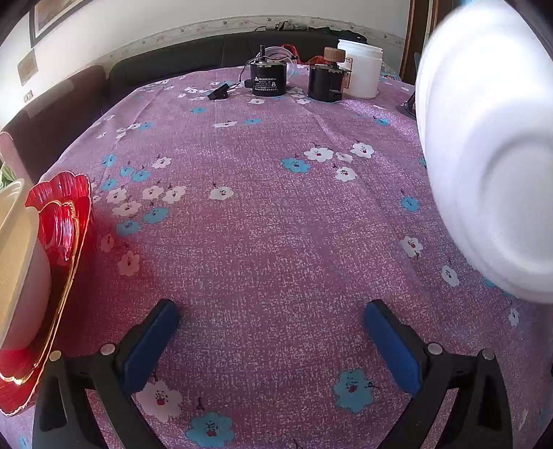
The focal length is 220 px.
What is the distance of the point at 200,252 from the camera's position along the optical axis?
0.13 m

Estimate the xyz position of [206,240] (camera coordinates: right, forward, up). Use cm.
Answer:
(-4.5, 13.7, -1.0)

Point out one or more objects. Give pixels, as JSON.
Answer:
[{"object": "white bowl", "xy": [495, 152]}, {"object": "cream bowl", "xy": [9, 267]}]

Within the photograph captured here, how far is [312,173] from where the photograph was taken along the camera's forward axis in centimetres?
18.3

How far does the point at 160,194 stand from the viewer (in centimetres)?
16.6

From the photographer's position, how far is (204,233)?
14.1 centimetres

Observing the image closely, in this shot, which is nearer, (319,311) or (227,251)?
(319,311)

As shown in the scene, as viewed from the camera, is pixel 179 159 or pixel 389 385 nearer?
pixel 389 385

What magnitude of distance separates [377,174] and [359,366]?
16.0 centimetres

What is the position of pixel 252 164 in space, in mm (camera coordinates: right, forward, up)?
(-21, 189, 53)

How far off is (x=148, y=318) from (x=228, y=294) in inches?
1.82

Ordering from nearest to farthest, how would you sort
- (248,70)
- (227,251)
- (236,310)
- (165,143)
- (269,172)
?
(236,310), (227,251), (269,172), (165,143), (248,70)

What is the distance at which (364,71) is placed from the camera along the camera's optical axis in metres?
0.29

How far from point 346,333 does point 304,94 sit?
35.4 centimetres

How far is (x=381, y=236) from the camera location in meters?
0.14

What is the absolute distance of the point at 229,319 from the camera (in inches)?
4.16

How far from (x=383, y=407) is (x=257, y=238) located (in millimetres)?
124

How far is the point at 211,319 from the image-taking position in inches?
4.13
